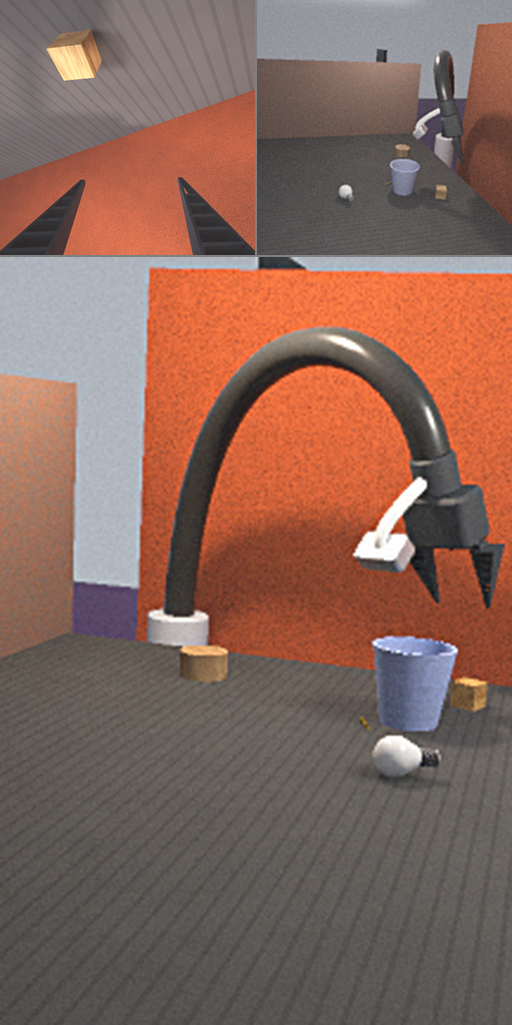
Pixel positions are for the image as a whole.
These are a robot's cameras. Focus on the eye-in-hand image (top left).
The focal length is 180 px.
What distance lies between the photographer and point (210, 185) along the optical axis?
1.379 ft

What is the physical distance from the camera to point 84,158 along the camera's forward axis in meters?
0.82

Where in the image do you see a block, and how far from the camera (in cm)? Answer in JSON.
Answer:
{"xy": [75, 55], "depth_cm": 14.6}

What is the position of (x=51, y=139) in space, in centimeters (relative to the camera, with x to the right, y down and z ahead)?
(-11.7, 1.9, 29.2)

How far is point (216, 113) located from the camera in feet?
1.77

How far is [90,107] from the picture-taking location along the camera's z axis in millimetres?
228

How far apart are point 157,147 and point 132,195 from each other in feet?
0.56

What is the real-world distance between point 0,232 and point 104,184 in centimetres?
59.1

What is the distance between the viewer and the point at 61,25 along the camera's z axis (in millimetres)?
159

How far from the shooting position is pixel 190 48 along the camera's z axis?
15.6 cm

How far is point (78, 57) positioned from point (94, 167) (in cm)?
64.2

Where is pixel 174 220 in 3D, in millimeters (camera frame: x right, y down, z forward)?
(115, 226, 423)

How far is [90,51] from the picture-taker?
0.506 feet

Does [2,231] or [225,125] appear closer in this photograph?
[225,125]

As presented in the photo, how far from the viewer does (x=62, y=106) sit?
23.4cm

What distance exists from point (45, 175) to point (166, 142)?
671 mm
